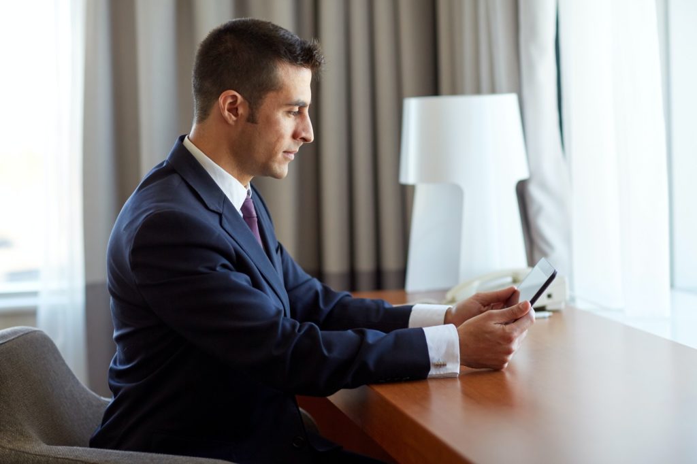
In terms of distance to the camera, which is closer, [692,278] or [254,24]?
[254,24]

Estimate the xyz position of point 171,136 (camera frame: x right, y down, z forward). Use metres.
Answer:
(-0.72, -0.39, 3.12)

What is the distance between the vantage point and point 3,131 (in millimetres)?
3176

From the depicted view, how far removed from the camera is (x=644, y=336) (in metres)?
1.80

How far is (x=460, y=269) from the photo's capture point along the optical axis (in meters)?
2.39

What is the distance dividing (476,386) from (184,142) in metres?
0.82

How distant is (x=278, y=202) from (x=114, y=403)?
64.0 inches

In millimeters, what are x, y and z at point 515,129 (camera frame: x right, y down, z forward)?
(522, -320, 2398)

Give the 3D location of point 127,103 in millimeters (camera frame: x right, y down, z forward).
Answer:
(-902, -527, 3137)

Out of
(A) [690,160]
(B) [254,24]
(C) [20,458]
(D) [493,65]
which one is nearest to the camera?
(C) [20,458]

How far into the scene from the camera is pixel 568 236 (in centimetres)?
254

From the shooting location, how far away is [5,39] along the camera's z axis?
3.11 meters

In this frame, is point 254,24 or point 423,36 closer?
point 254,24

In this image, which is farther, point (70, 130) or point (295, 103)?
point (70, 130)

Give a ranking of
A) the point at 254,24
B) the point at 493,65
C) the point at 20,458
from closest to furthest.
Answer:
the point at 20,458 → the point at 254,24 → the point at 493,65

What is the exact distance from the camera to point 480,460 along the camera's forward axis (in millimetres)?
1080

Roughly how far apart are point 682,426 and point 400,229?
2.06m

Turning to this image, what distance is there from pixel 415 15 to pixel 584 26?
3.16 ft

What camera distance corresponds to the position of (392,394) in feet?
4.63

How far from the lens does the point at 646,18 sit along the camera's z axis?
2018 millimetres

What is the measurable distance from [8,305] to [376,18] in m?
1.92

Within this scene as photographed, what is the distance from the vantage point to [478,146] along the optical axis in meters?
2.36

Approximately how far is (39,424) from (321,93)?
6.29 ft
